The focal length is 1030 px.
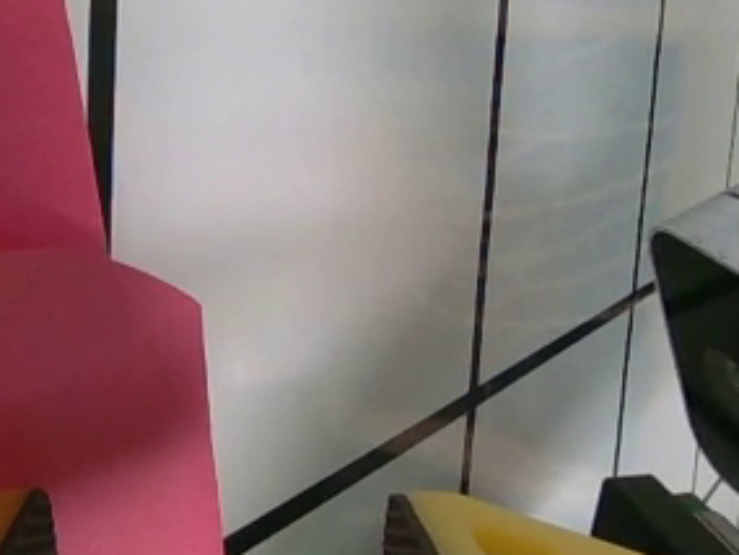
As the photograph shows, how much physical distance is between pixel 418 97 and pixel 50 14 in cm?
8.1

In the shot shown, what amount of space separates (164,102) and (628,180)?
0.585ft

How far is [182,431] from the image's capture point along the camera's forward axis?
10.6 cm

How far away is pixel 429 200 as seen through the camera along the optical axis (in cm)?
17.0

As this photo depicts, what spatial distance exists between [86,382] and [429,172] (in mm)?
87

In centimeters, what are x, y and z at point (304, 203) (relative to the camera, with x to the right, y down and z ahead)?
(-0.9, -1.0, 13.7)

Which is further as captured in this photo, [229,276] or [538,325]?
[538,325]

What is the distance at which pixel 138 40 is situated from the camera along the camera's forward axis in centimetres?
10.3

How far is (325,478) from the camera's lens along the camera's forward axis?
0.15 meters

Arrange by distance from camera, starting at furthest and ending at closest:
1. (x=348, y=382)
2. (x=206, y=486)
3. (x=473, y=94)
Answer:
1. (x=473, y=94)
2. (x=348, y=382)
3. (x=206, y=486)

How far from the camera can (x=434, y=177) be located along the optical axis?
169 mm

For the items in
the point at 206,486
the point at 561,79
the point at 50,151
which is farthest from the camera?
the point at 561,79

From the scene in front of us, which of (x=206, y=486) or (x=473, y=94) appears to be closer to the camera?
(x=206, y=486)

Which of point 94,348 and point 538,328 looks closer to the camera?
point 94,348

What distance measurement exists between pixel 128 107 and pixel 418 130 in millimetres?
67

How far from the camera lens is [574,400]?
0.837ft

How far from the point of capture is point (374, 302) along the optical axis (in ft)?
0.52

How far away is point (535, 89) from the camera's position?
0.20 meters

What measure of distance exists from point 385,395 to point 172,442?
0.217 feet

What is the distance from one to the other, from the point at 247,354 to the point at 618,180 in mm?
150

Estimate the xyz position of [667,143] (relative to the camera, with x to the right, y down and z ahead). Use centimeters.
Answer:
(8.0, -3.7, 29.2)

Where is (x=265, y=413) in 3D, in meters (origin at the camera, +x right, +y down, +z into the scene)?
(-0.014, 0.018, 0.138)

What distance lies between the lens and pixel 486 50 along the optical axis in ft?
0.59
